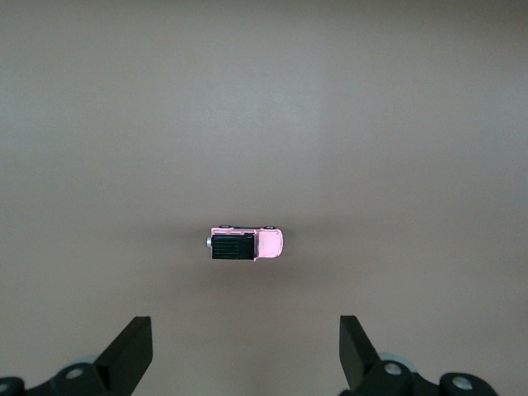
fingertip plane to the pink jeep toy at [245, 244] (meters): 0.37
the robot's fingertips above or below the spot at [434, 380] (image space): above
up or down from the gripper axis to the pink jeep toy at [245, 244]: down
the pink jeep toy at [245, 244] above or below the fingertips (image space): above
